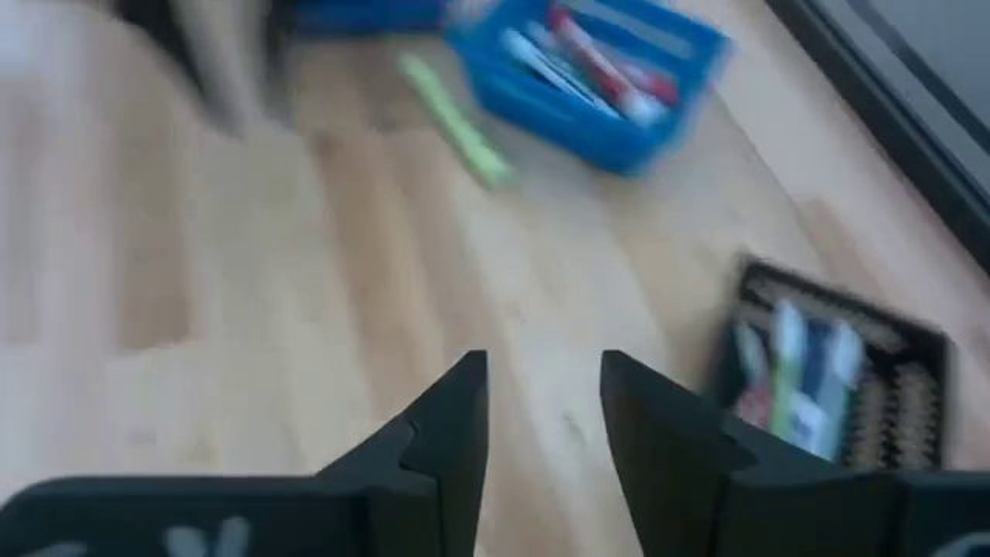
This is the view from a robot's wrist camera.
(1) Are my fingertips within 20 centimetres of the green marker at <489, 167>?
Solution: Nope.
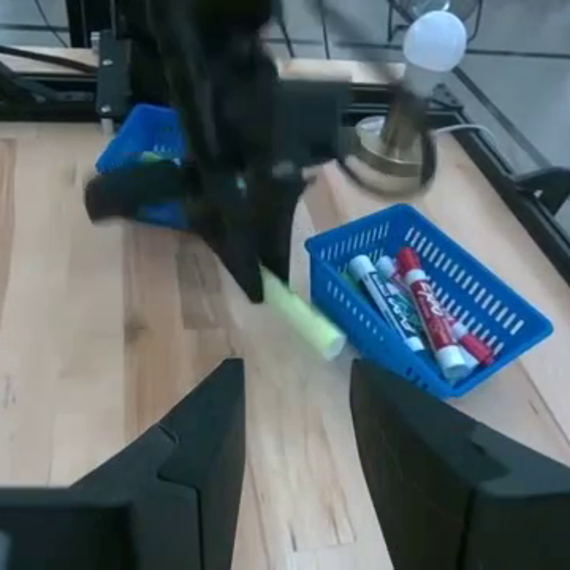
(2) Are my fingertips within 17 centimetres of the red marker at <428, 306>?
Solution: Nope.
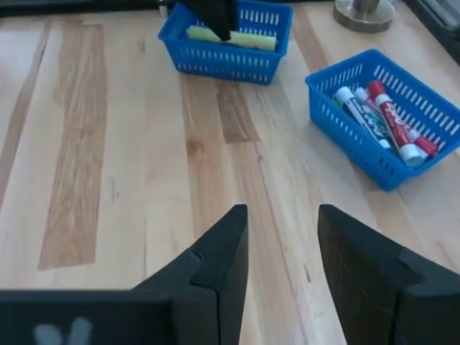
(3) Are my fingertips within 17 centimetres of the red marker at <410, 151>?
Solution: Nope.
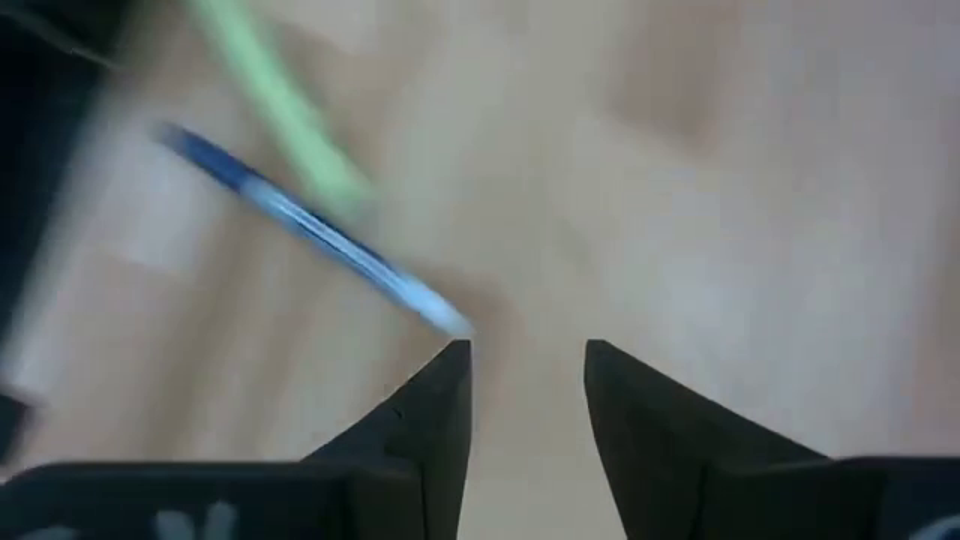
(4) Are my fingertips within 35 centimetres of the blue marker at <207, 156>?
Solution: Yep.
